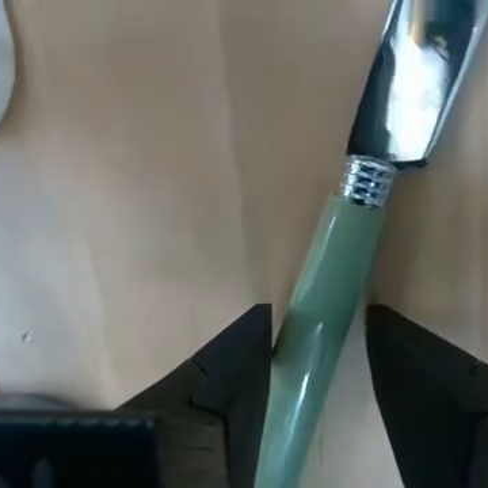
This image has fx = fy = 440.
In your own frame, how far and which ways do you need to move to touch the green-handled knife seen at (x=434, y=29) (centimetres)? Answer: 1 centimeter to the right, 6 centimeters up and 2 centimeters back
